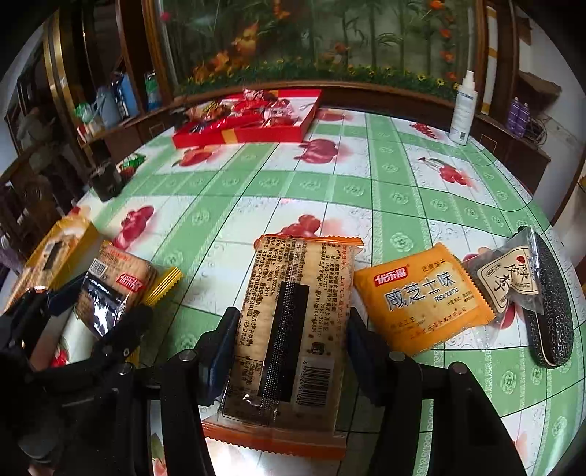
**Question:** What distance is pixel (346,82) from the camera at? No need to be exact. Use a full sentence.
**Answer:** Looking through the camera, pixel (346,82) is about 86 cm away.

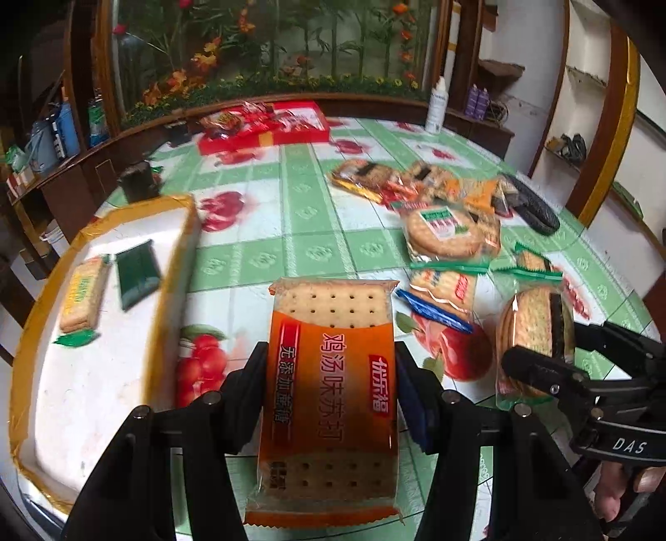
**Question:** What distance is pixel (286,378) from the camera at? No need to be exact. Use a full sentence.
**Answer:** Looking through the camera, pixel (286,378) is about 10 cm away.

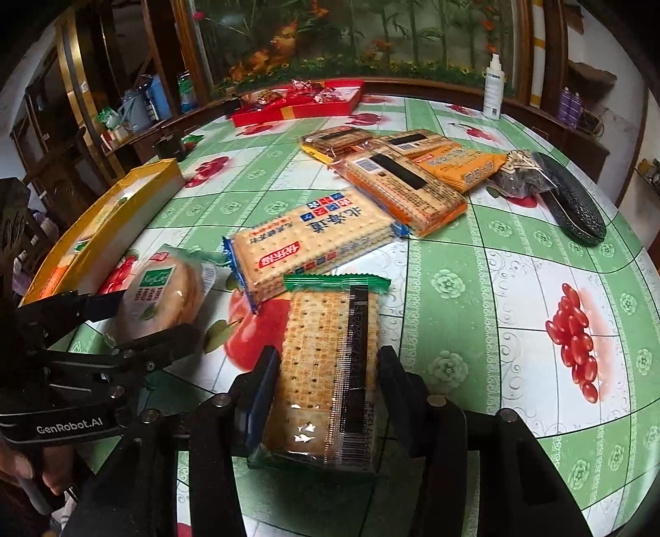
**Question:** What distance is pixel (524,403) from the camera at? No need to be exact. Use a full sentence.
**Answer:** Looking through the camera, pixel (524,403) is about 10 cm away.

